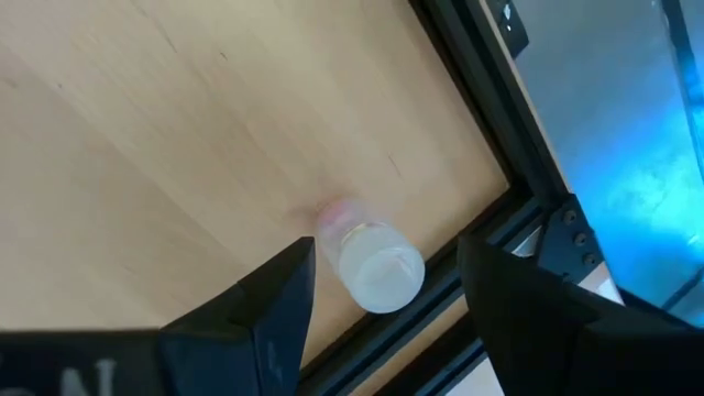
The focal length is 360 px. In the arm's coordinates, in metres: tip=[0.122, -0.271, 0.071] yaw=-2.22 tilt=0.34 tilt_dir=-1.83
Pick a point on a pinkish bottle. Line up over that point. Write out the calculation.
Pinkish bottle: at (369, 264)
Going straight down, the gripper lands at: (320, 199)
Offset right in the picture ≈ 0.006 m
Offset up in the picture ≈ -0.013 m
Picture right, in the arm's axes = (cos(yaw), sin(yaw)) = (cos(-2.22), sin(-2.22)) = (-0.605, -0.797)
Picture up, in the arm's axes = (-sin(yaw), cos(yaw)) = (0.797, -0.605)
Move = offset right * picture right + offset up * picture up = 0.006 * (-0.605, -0.797) + (-0.013) * (0.797, -0.605) = (-0.014, 0.003) m
Goal = tip + move = (0.122, -0.271) + (-0.014, 0.003) = (0.108, -0.268) m
Distance to move = sqrt((-0.014)^2 + 0.003^2) = 0.014 m
Lined up before moving (within 0.02 m)? 0.014 < 0.02, so yes
